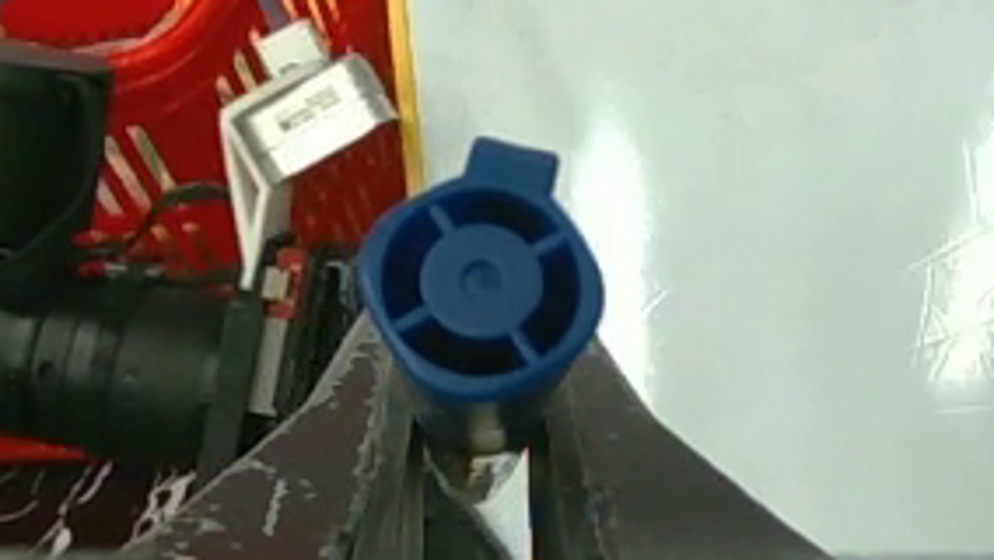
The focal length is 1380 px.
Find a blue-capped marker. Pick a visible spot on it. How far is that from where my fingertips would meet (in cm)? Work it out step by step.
Where the fingertips would meet: at (484, 344), depth ≈ 14.9 cm
Blue-capped marker: at (481, 281), depth ≈ 9.6 cm
Forward = object depth − fingertip depth = 9.6 − 14.9 = -5.3 cm
Right of the fingertips ≈ 0.0 cm
Down from the fingertips ≈ -1.1 cm
Total distance = √(forward² + right² + down²) = √((-5.3)² + 0.0² + (-1.1)²) = 5.4 cm
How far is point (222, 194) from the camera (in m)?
0.510
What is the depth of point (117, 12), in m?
0.841
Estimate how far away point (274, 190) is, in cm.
40.5
